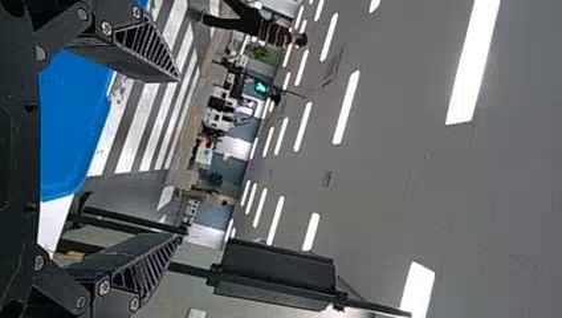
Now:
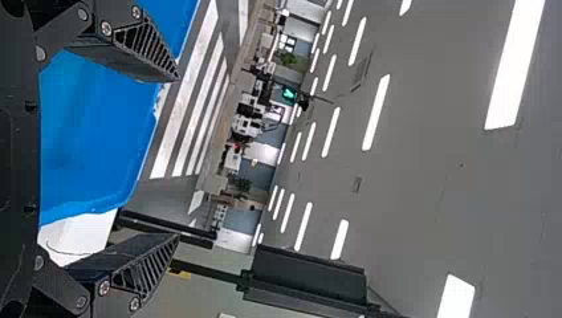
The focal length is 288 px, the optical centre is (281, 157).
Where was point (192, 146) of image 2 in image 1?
[161, 140]
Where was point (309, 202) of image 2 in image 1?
[281, 196]
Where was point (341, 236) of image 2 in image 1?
[312, 229]
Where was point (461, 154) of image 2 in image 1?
[425, 148]
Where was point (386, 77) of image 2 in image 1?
[356, 73]
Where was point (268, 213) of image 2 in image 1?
[240, 208]
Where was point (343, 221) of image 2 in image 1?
[315, 215]
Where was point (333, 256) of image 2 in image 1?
[304, 248]
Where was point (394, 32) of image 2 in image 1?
[364, 29]
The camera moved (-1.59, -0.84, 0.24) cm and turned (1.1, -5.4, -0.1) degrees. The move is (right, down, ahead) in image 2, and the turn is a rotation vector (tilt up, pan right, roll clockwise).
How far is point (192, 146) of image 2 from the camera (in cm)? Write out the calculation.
In image 1: (161, 140)
Lens distortion: small
With the camera's turn undone = (161, 140) rotated by (-1.1, 5.4, 0.1) degrees = (192, 146)
Disparity in x = 192 - 192 = 0 px, too small to triangulate
Estimated depth ~ 460.4 cm
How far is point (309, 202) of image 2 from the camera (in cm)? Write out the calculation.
In image 1: (281, 196)
Lens distortion: small
With the camera's turn undone = (281, 196) rotated by (-1.1, 5.4, 0.1) degrees = (308, 202)
Disparity in x = 308 - 309 = -1 px, too small to triangulate
Estimated depth ~ 667.3 cm
